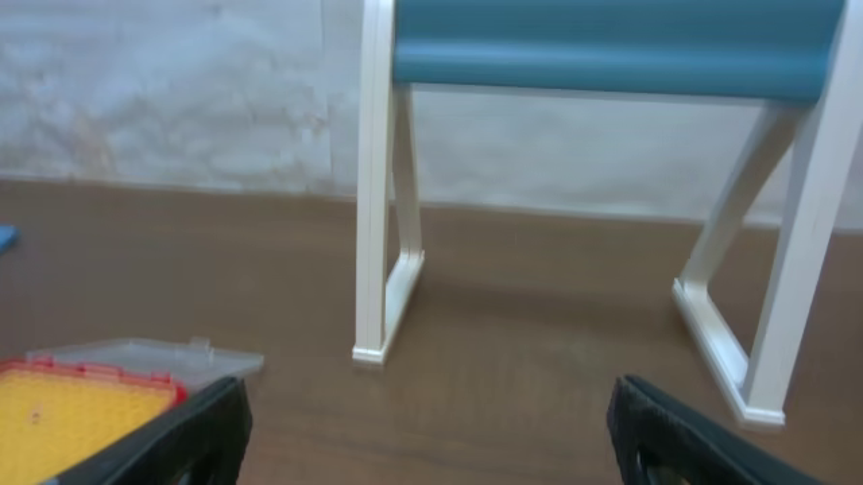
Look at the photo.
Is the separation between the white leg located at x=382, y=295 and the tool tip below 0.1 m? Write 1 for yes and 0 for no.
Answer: 0
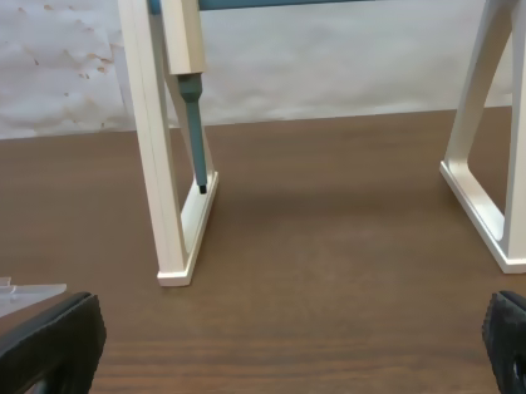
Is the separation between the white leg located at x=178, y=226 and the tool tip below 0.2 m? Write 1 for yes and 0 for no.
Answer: 0
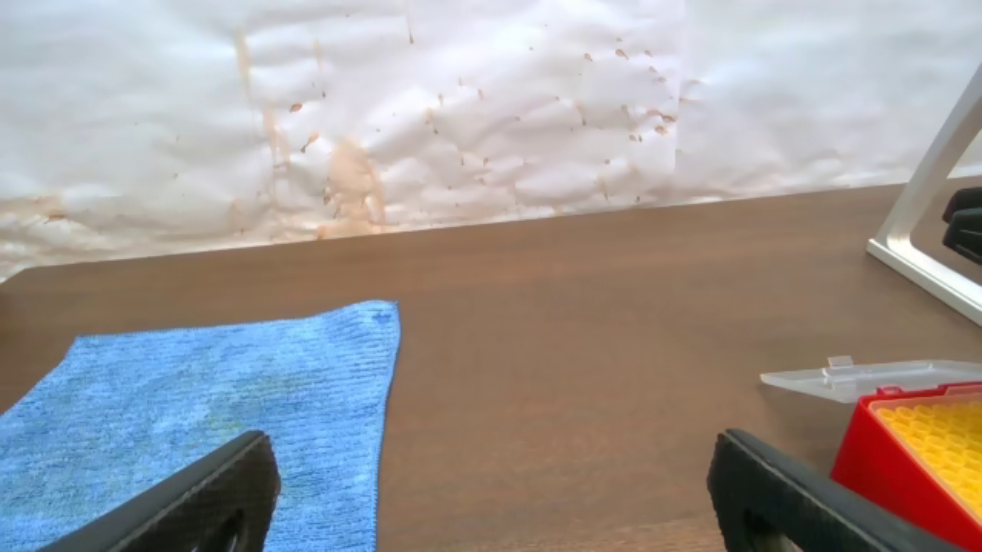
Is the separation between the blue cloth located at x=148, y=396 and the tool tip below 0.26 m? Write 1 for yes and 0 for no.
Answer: 0
